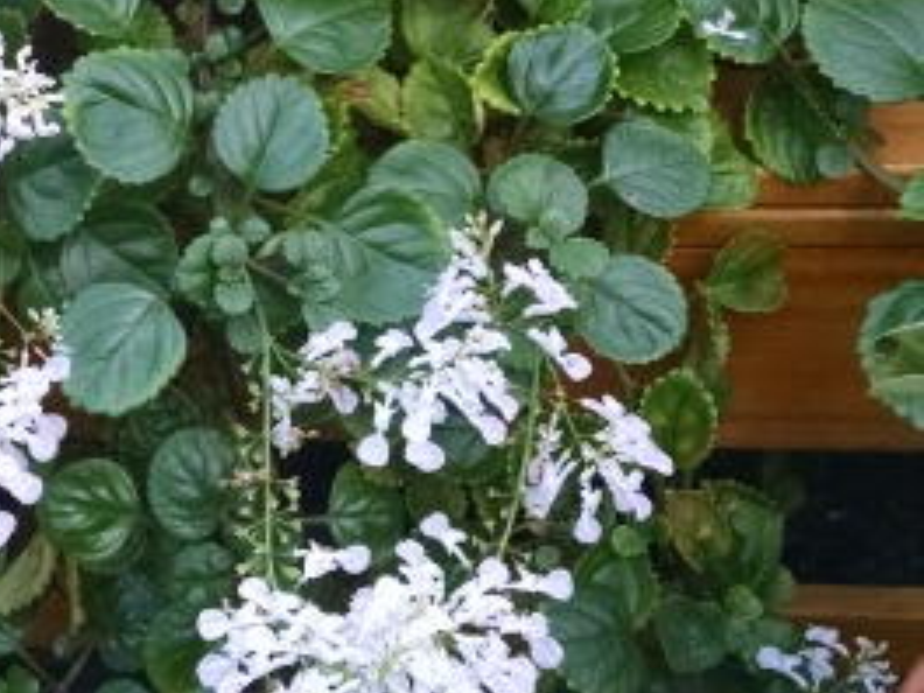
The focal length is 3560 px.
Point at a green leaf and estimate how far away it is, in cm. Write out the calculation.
Pixel: (369, 257)
Endpoints: (299, 278), (446, 236)
Size in the image = √((446 - 299)² + (278 - 236)²) = 153 px
Real size ≈ 6.1 cm
Depth = focal length · real size / size in the image = 3560 · 6.1 / 153 = 141.9 cm
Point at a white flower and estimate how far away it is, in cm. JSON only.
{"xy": [386, 663], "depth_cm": 134.4}
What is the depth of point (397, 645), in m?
1.34
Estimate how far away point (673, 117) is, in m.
1.49
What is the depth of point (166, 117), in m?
1.42
